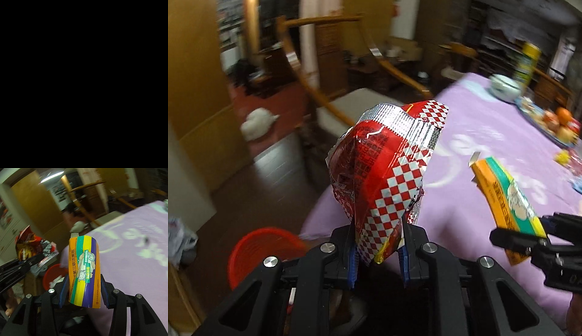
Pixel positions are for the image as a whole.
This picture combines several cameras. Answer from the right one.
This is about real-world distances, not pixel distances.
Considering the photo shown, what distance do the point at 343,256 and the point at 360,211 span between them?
2.3 cm

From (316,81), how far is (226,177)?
112.5 cm

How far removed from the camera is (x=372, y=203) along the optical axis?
73 mm

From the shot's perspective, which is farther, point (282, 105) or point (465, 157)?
point (282, 105)

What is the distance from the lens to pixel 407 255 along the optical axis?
0.076m

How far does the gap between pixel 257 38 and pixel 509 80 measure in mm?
3706

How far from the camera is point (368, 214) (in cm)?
7.6

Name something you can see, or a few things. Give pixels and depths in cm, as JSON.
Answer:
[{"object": "red bin", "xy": [263, 253], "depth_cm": 39.1}, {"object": "table", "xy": [460, 122], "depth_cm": 40.3}, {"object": "wrapper", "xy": [388, 177], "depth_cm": 7.1}]

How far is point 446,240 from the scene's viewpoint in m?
0.207

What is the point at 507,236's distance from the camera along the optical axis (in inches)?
4.45

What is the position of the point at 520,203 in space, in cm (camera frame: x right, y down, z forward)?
(12.5, 3.1, 12.3)

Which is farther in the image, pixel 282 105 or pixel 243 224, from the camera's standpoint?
pixel 282 105

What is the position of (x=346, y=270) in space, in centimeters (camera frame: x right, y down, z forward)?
(-1.2, 4.3, 7.1)

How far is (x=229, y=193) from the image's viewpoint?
1066 mm

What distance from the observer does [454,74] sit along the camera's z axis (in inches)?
70.36

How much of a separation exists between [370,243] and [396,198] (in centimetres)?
2.6

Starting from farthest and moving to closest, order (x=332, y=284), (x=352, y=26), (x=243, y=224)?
(x=352, y=26)
(x=243, y=224)
(x=332, y=284)

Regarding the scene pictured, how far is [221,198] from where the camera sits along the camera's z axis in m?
1.015
